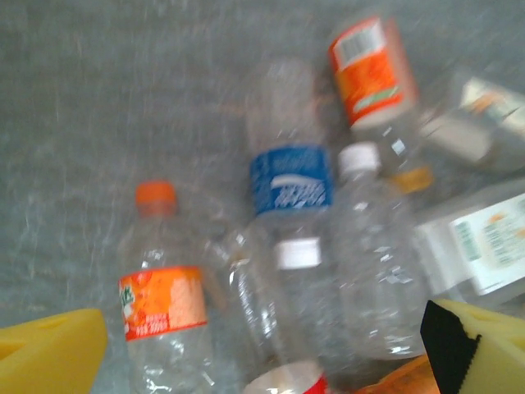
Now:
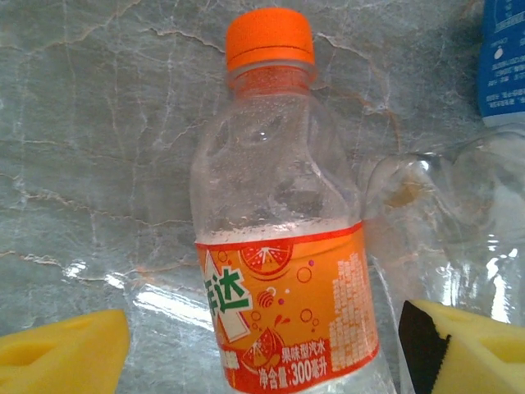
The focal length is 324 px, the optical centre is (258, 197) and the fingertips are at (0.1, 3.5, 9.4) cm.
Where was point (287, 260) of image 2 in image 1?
[149, 279]
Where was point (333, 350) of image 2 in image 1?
[170, 318]
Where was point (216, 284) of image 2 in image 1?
[122, 294]
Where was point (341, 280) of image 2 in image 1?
[175, 287]
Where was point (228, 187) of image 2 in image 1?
[131, 252]
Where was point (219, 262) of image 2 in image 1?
[123, 284]
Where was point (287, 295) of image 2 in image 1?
[148, 294]
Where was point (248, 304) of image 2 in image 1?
[133, 300]
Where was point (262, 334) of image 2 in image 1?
[138, 311]
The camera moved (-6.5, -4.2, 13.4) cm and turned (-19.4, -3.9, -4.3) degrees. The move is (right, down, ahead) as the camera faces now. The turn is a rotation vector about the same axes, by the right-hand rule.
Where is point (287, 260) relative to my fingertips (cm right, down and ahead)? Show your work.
In image 1: (149, 279)
Lens distortion: small
Corrected for the turn = (149, 279) rotated by (19.4, 3.9, 4.3) degrees = (174, 160)
Shift in x = 174 − 287 = -113 px
Pixels from centre = 174 − 258 = -84 px
Depth = (focal length × move right − pixels from centre × move ahead) / shift = (324 × (-6.5) − (-84) × 13.4) / (-113) = (-2106 − (-1125.6)) / (-113) = -980.4 / (-113) = 8.7 cm
Right of the camera = (x − centre x) × depth / focal length = (287 − 258) × 8.7 / 324 = 0.8 cm
Down from the camera = (y − centre y) × depth / focal length = (260 − 197) × 8.7 / 324 = 1.7 cm
Offset = (right, down, depth) − fingertips = (0.8, 1.7, 8.7) − (0.1, 3.5, 9.4) = (0.7, -1.8, -0.7) cm
Would closing now pinch that exact spot? no
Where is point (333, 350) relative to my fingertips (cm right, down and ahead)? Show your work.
In image 1: (170, 318)
Lens distortion: small
Corrected for the turn = (170, 318) rotated by (19.4, 3.9, 4.3) degrees = (194, 197)
Shift in y = 197 − 350 = -153 px
Pixels from centre = 197 − 197 = 0 px
Depth = (focal length × move down − pixels from centre × move ahead) / shift = (324 × (-4.2) − 0 × 13.4) / (-153) = (-1360.8 − 0) / (-153) = -1360.8 / (-153) = 8.9 cm
Right of the camera = (x − centre x) × depth / focal length = (333 − 258) × 8.9 / 324 = 2.1 cm
Down from the camera = (y − centre y) × depth / focal length = (350 − 197) × 8.9 / 324 = 4.2 cm
Offset = (right, down, depth) − fingertips = (2.1, 4.2, 8.9) − (0.1, 3.5, 9.4) = (2.0, 0.7, -0.5) cm
Would closing now pinch that exact spot? yes
